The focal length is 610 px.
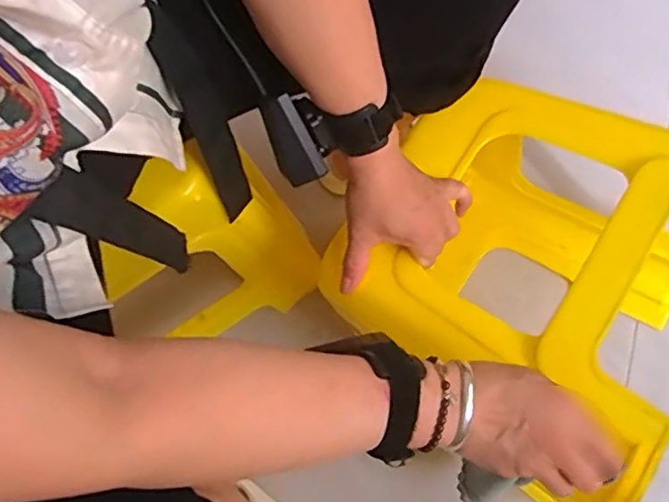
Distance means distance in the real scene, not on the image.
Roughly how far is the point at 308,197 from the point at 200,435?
21.16 inches

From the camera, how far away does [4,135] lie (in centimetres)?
22.7

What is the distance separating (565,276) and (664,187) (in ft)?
0.994

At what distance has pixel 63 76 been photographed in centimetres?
24.2

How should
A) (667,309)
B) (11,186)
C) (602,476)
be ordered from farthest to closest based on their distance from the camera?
(667,309) → (602,476) → (11,186)

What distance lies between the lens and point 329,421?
1.113ft

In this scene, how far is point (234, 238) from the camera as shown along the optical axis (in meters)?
0.593

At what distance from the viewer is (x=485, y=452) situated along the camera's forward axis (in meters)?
0.382

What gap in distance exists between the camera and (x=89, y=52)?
0.790ft

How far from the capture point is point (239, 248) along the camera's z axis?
0.608 m

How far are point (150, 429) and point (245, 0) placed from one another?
0.258 metres

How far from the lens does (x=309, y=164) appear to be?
1.511 feet

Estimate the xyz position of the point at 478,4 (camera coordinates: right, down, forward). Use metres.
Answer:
(0.112, -0.189, 0.463)

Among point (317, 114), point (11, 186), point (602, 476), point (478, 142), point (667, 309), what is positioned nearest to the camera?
point (11, 186)

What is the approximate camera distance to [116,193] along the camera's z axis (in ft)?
1.328

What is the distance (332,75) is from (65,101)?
0.200m

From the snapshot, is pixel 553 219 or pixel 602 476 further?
pixel 553 219

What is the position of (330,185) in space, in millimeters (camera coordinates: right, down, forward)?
(0, -85, 805)

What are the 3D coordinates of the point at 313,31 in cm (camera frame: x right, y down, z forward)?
(-1.1, -13.6, 38.7)

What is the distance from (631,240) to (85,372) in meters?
0.377

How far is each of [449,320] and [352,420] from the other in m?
0.159

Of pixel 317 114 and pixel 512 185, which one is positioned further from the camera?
pixel 512 185

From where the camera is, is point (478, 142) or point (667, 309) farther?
point (667, 309)
